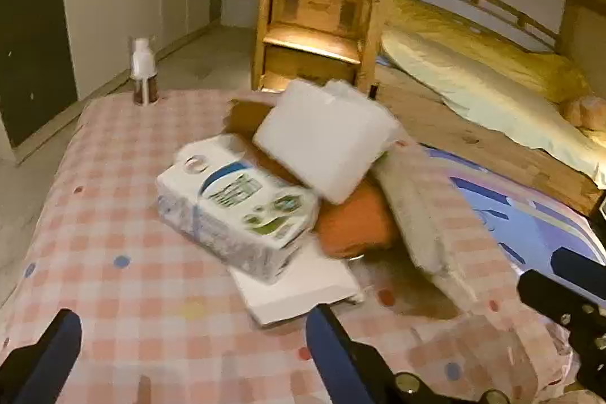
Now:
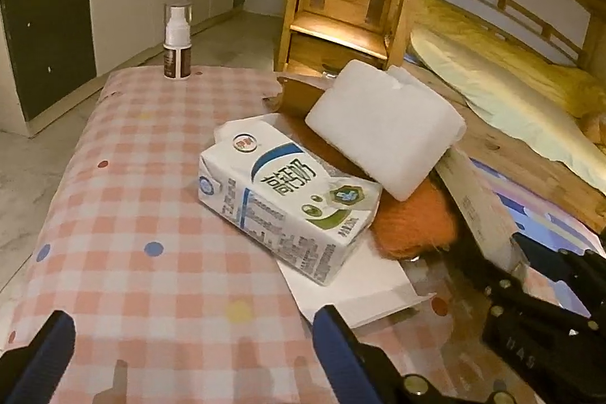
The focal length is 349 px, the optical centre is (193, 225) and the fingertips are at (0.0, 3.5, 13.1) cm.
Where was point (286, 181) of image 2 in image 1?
[231, 196]
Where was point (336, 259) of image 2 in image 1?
[276, 261]
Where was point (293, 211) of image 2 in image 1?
[234, 222]
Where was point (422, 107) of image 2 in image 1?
[353, 117]
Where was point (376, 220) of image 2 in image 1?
[318, 224]
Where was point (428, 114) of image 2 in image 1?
[357, 124]
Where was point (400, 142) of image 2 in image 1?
[333, 152]
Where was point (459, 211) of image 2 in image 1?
[393, 212]
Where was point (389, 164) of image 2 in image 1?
[322, 173]
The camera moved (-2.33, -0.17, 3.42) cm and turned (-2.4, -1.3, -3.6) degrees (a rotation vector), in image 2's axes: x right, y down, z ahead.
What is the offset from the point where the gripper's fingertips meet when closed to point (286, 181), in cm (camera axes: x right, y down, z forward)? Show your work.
Match in image 1: (231, 196)
Lens distortion: small
With the camera's turn undone = (231, 196) rotated by (2.4, 1.3, 3.6) degrees = (241, 184)
Disparity in x = 241 - 286 = -45 px
Pixels from centre = 241 - 193 = 48 px
Depth = (focal length * move right - pixels from centre * move ahead) / disparity = (349 * (-2.33) - 48 * 3.42) / (-45) = (-813.17 - 164.16) / (-45) = -977.33 / (-45) = 21.7 cm
Right of the camera: about 6.0 cm
Down from the camera: about -2.8 cm
From the fingertips = (right, down, depth) - fingertips = (6.0, -2.8, 21.7) - (0.0, 3.5, 13.1) = (6.0, -6.3, 8.6) cm
Would closing now pinch that exact spot? no
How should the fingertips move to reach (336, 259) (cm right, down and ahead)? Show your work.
Match in image 1: (276, 261)
Lens distortion: too large to triangulate
Depth by eye: about 17.8 cm
Right of the camera: about 7.8 cm
Down from the camera: about 1.9 cm
From the fingertips = (right, down, depth) - fingertips = (7.8, 1.9, 17.8) - (0.0, 3.5, 13.1) = (7.8, -1.6, 4.7) cm
Would closing now pinch that exact spot? no
